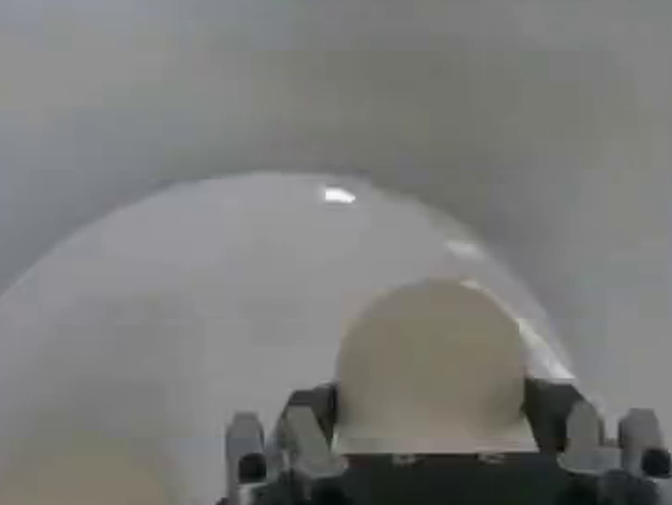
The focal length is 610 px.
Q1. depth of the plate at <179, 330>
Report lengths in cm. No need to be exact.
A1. Roughly 28 cm from the viewpoint.

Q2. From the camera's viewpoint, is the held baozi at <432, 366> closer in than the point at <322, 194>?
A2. Yes

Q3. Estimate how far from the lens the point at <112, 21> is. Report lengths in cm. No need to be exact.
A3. Its depth is about 29 cm.

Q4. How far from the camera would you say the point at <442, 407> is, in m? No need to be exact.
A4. Estimated at 0.19 m.

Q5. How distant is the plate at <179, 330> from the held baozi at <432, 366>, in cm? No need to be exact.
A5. I get 14 cm.

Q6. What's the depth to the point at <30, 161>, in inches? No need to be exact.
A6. 11 in, roughly.

